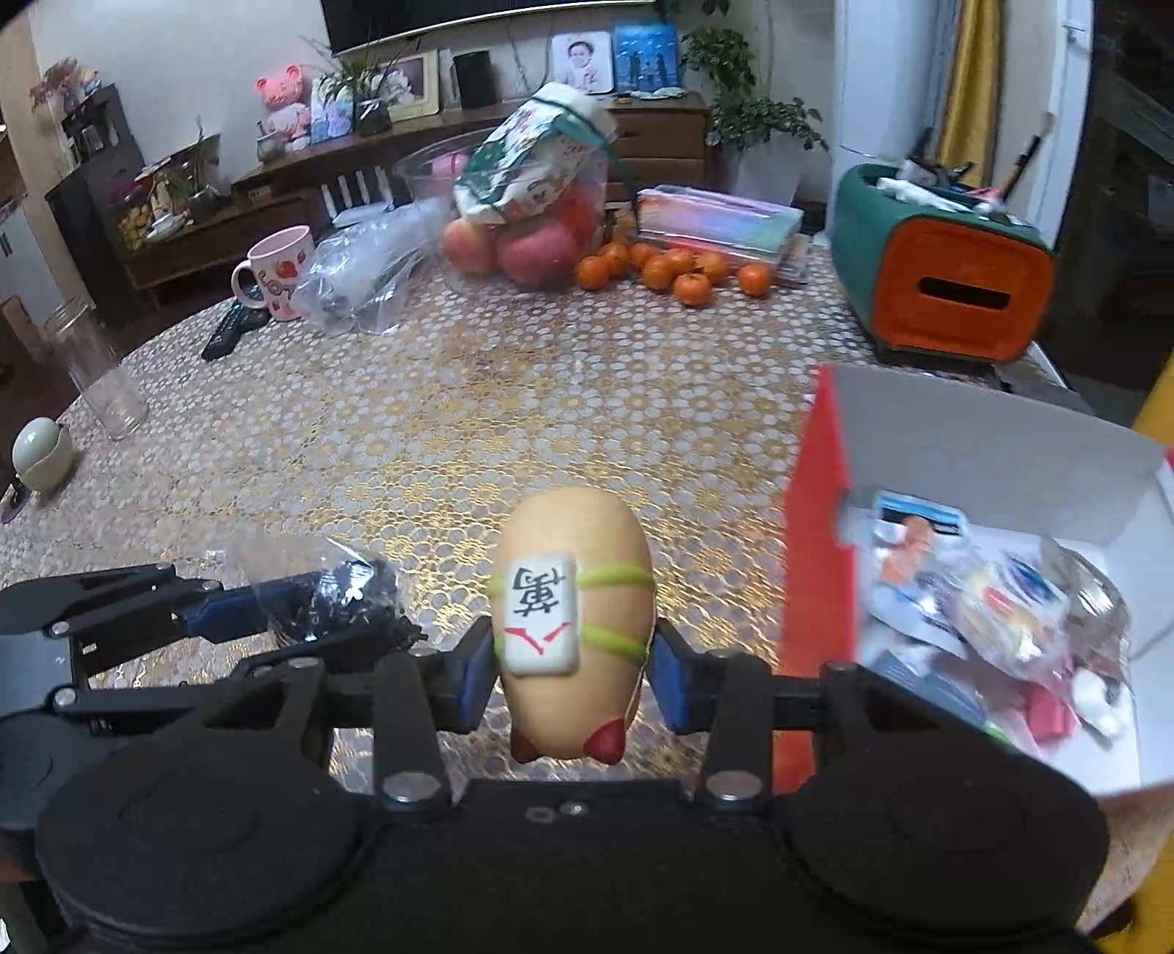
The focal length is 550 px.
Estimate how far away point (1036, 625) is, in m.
0.183
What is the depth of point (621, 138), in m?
1.348
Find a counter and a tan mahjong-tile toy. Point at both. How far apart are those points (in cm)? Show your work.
Counter: pixel (514, 412), depth: about 41.8 cm
Tan mahjong-tile toy: pixel (573, 610), depth: about 12.2 cm
Offset in the image plane: about 10.4 cm
Depth offset = 41.8 - 12.2 = 29.6 cm
Total distance = sqrt(offset in the image plane^2 + depth offset^2) = sqrt(10.4^2 + 29.6^2) = 31.4 cm
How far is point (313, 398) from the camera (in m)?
0.466
